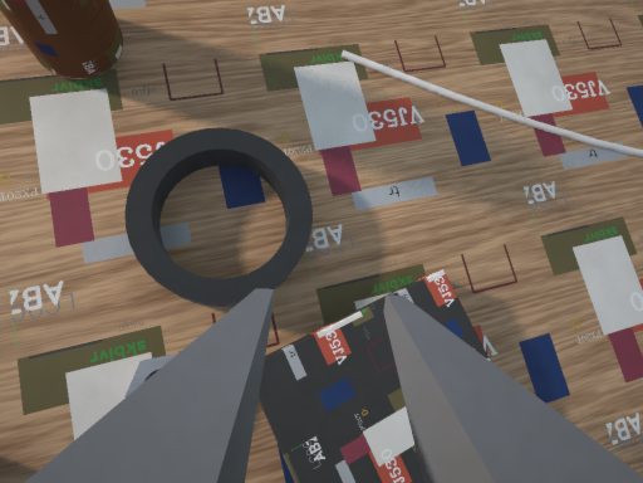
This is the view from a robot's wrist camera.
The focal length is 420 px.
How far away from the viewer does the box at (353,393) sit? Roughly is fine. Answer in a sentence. The camera is 22 cm from the box at (353,393).
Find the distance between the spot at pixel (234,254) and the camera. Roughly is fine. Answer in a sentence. I'd estimate 25 cm.
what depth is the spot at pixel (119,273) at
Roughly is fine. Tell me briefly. Approximately 24 cm.
